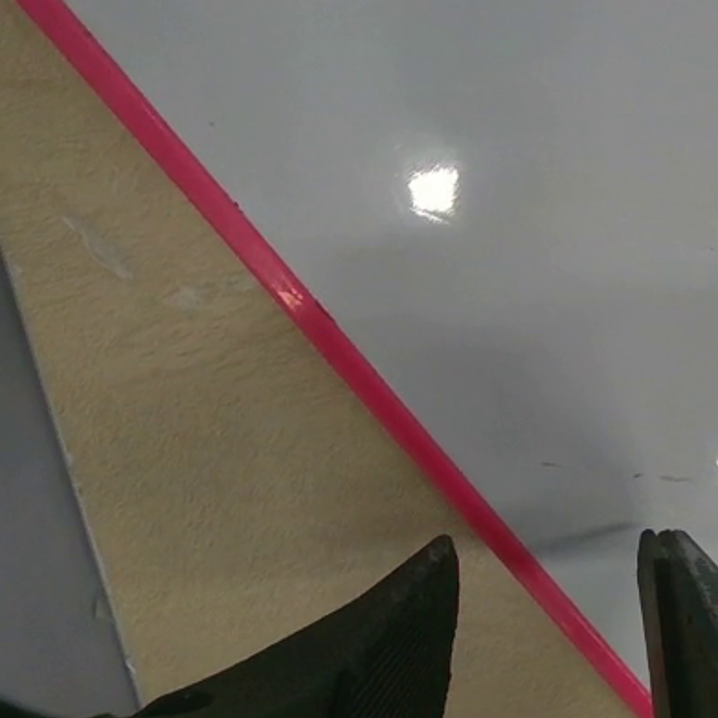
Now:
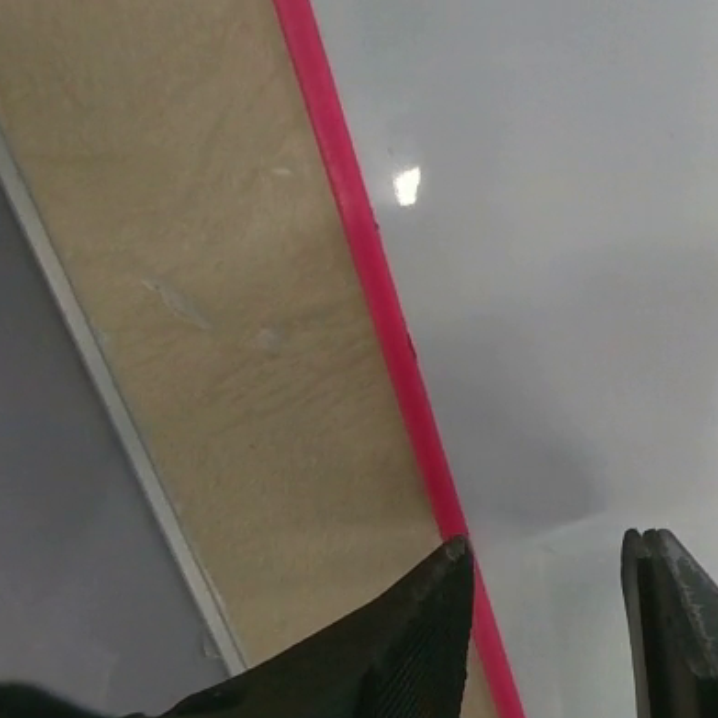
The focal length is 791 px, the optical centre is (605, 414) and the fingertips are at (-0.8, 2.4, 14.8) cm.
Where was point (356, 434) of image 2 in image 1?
[266, 409]
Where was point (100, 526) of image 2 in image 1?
out of view
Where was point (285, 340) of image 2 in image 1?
[206, 302]
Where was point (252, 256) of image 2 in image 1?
[183, 210]
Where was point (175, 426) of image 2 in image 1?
[78, 373]
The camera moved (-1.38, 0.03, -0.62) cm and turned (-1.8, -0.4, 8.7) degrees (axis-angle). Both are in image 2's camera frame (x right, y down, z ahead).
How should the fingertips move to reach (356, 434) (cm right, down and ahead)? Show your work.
Same point in image 1: (266, 409)
Lens distortion: small
Without the rotation = (266, 409) rotated by (1.8, 0.4, -8.7) degrees = (274, 435)
Parallax in x = 274 − 356 = -82 px
Pixels from centre = 274 − 605 = -331 px
Depth = (focal length × move right − pixels from centre × move ahead) / parallax = (791 × (-1.38) − (-331) × (-0.62)) / (-82) = (-1091.58 − 205.22) / (-82) = -1296.8 / (-82) = 15.8 cm
Right of the camera = (x − centre x) × depth / focal length = (356 − 605) × 15.8 / 791 = -5.0 cm
Down from the camera = (y − centre y) × depth / focal length = (434 − 414) × 15.8 / 791 = 0.4 cm
Offset = (right, down, depth) − fingertips = (-5.0, 0.4, 15.8) − (-0.8, 2.4, 14.8) = (-4.2, -2.0, 1.0) cm
Between the fingers? no
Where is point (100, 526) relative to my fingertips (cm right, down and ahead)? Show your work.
Same point in image 1: out of view, so can't triangulate
Depth by eye ≈ 15.8 cm
Right of the camera = (x − centre x) × depth / focal length = (100 − 605) × 15.8 / 791 = -10.1 cm
Down from the camera = (y − centre y) × depth / focal length = (526 − 414) × 15.8 / 791 = 2.2 cm
Offset = (right, down, depth) − fingertips = (-10.1, 2.2, 15.8) − (-0.8, 2.4, 14.8) = (-9.3, -0.2, 1.0) cm
Between the fingers? no
